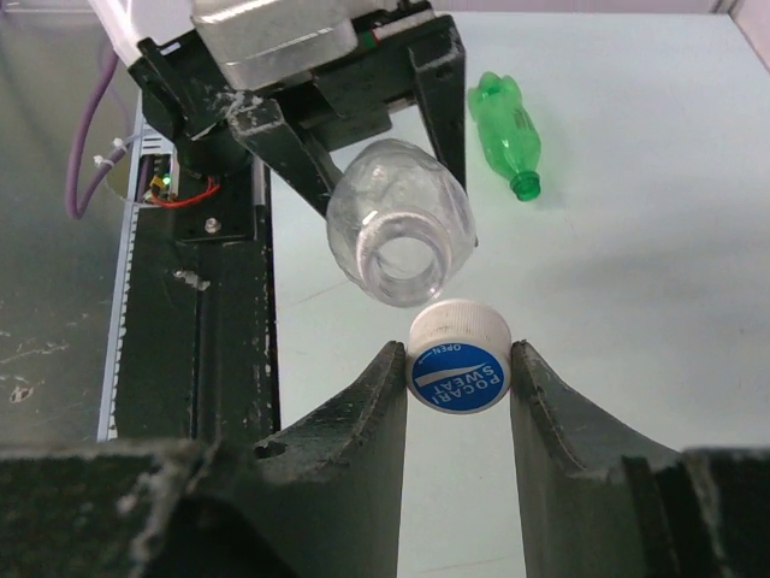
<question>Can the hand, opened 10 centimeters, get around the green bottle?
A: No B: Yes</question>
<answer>B: Yes</answer>
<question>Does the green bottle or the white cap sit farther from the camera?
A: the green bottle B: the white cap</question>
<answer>A: the green bottle</answer>
